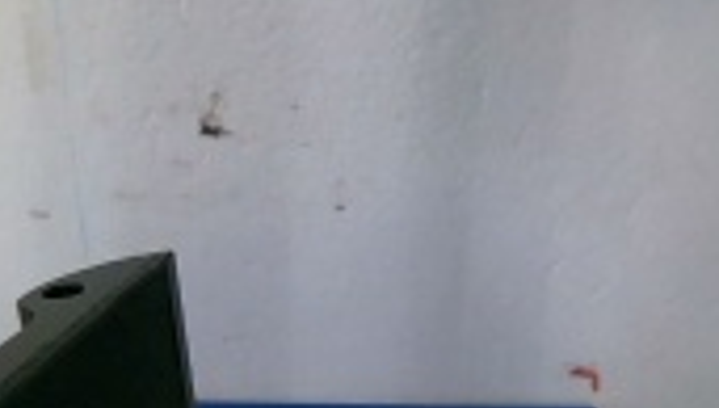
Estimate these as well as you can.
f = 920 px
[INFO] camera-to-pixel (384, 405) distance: 28.9 cm
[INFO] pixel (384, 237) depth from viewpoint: 27.9 cm
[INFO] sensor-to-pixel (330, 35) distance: 27.0 cm
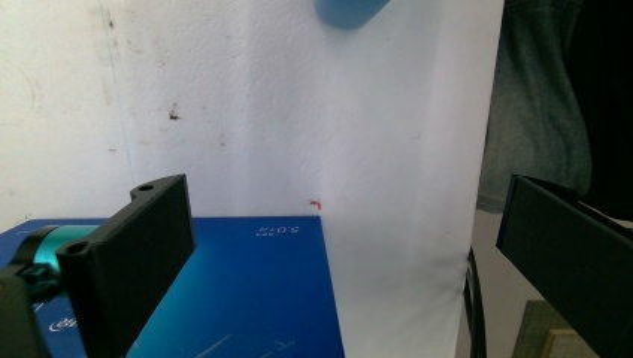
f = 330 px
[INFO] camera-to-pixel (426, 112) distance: 26.5 cm
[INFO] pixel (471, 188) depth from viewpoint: 28.6 cm
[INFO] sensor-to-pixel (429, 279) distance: 30.9 cm
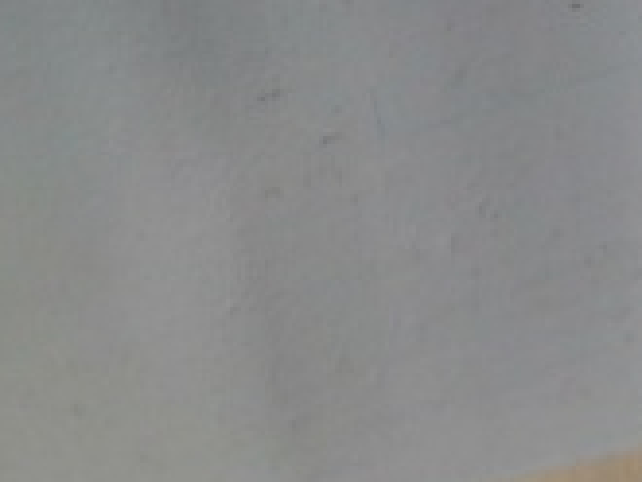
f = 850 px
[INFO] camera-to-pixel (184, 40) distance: 23.3 cm
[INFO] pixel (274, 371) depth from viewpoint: 26.3 cm
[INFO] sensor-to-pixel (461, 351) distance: 27.1 cm
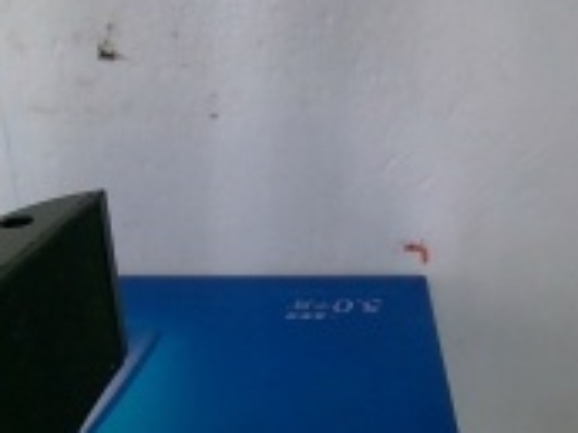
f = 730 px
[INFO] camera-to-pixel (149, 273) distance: 29.6 cm
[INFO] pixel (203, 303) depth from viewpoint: 27.0 cm
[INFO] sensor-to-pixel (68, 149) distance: 28.4 cm
